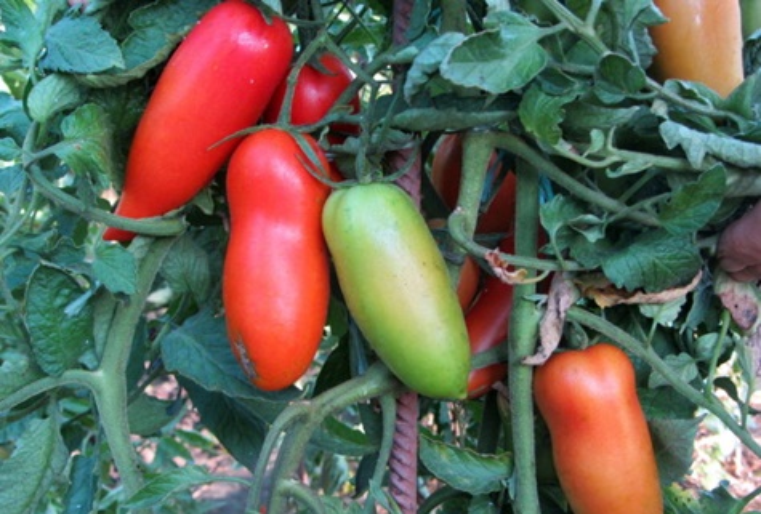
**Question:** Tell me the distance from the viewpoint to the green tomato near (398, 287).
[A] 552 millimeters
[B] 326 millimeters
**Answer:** A

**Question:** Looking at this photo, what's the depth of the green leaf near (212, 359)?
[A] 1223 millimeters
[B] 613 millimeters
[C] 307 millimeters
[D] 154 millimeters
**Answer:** B

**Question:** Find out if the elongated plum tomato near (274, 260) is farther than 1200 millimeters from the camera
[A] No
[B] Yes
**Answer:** A

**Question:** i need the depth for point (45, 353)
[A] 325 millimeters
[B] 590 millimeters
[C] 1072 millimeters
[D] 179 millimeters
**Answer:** B

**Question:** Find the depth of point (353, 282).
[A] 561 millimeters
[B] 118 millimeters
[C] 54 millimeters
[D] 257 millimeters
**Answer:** A

